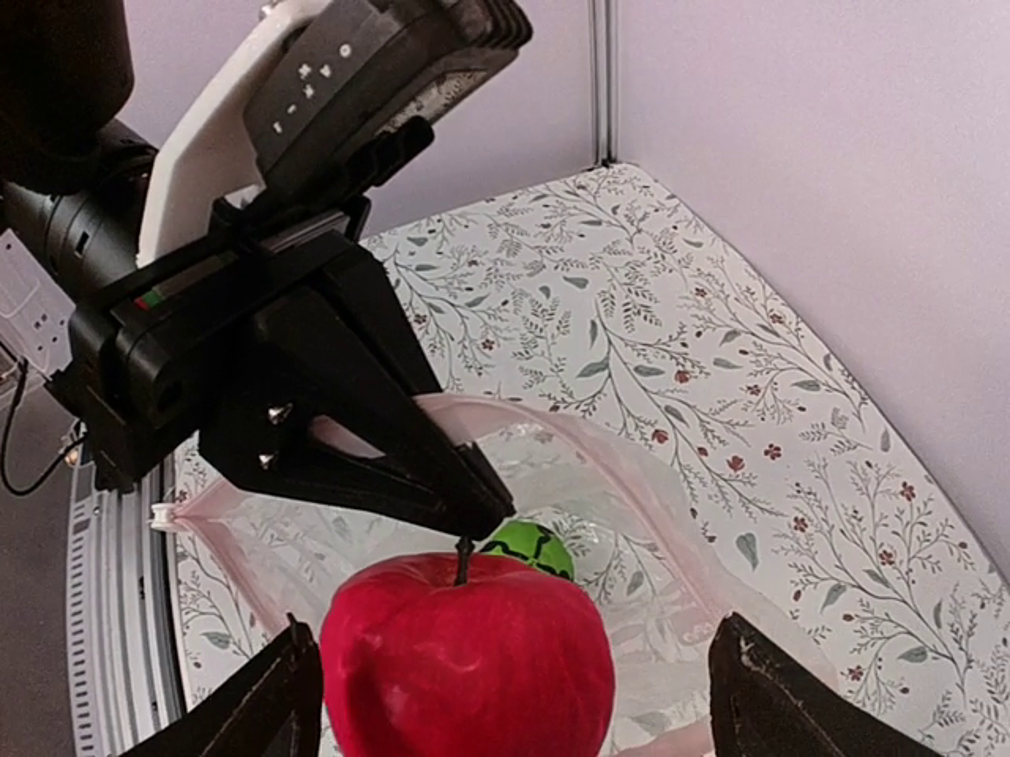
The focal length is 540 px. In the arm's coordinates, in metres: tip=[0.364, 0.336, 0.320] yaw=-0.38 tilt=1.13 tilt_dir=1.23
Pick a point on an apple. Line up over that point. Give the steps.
Apple: pixel (466, 663)
Going straight down, the gripper lands at: (520, 661)
Gap right in the image ~ -0.011 m
Gap up in the image ~ -0.001 m
Image right, in the arm's axes = (cos(yaw), sin(yaw)) = (cos(-0.38), sin(-0.38)) = (0.929, -0.371)
Image up, in the arm's axes = (-sin(yaw), cos(yaw)) = (0.371, 0.929)
Move = gap right * image right + gap up * image up = -0.011 * (0.929, -0.371) + (-0.001) * (0.371, 0.929) = (-0.011, 0.003) m
New position = tip + move = (0.364, 0.336) + (-0.011, 0.003) = (0.353, 0.339) m
Length of the move = sqrt((-0.011)**2 + 0.003**2) = 0.011 m
Lined up before moving (within 0.02 m)? 0.011 < 0.02, so yes
